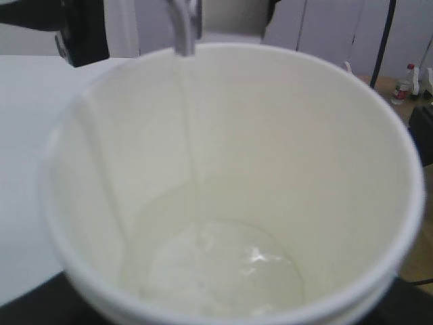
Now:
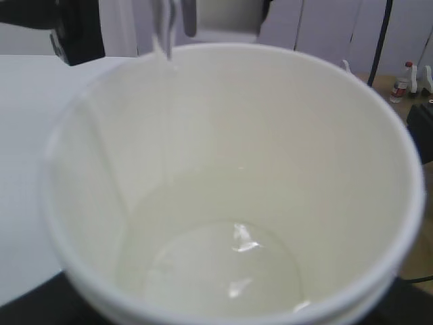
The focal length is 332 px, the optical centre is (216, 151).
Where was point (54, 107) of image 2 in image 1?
[55, 109]
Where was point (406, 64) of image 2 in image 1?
[408, 66]
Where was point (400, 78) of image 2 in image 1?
[402, 81]
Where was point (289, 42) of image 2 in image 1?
[292, 44]
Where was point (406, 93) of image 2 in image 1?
[408, 95]
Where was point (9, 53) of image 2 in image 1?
[11, 54]
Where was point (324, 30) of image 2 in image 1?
[326, 31]
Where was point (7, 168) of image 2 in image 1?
[7, 169]
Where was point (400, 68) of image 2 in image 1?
[402, 70]
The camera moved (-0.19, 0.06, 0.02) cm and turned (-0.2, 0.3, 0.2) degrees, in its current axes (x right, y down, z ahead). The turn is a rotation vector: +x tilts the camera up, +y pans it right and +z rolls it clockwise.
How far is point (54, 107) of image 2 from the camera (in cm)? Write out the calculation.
Match in image 1: (55, 109)
Lens distortion: small
With the camera's turn undone = (55, 109) rotated by (0.2, -0.3, -0.2) degrees = (53, 108)
Shift in x = 53 - 54 = -1 px, too small to triangulate
Depth by eye ≈ 40.8 cm
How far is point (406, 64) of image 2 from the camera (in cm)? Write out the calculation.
Match in image 1: (408, 66)
Lens distortion: small
With the camera's turn undone = (408, 66) rotated by (0.2, -0.3, -0.2) degrees = (406, 64)
Shift in x = 406 - 406 = 0 px, too small to triangulate
Depth by eye ≈ 148.9 cm
